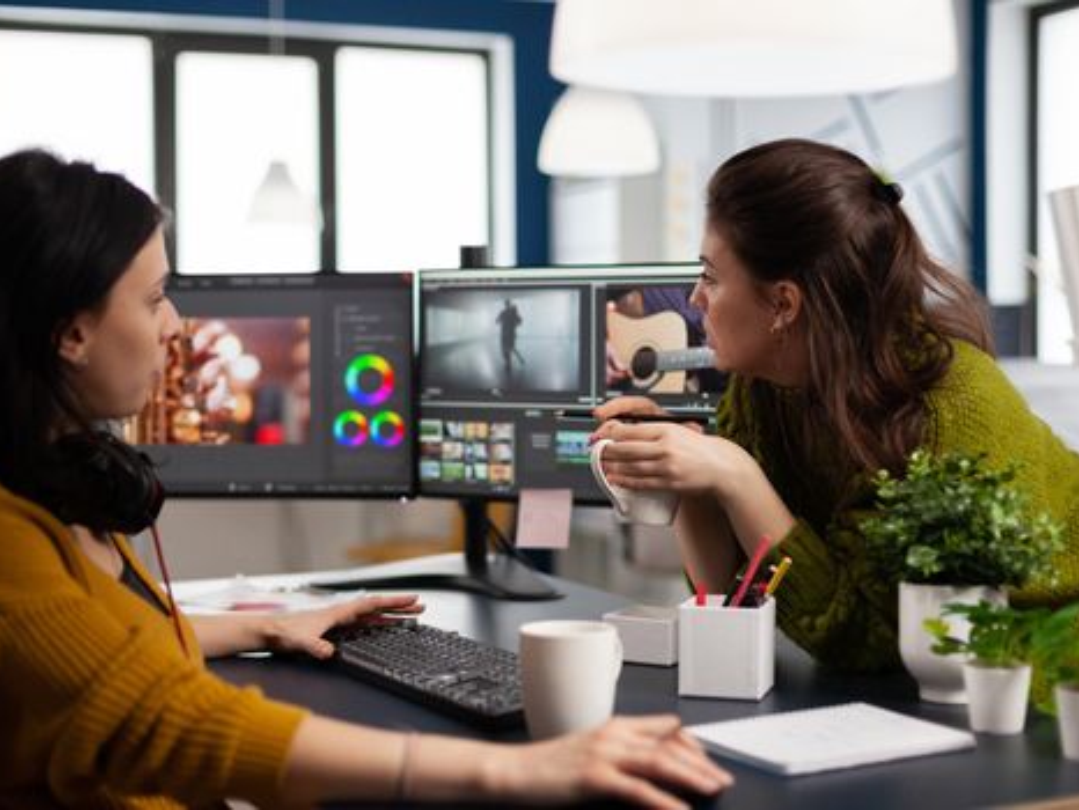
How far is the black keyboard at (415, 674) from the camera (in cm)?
154.7
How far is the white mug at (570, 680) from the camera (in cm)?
127.4
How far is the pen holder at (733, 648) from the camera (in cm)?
143.6
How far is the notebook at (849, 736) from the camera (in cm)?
123.9
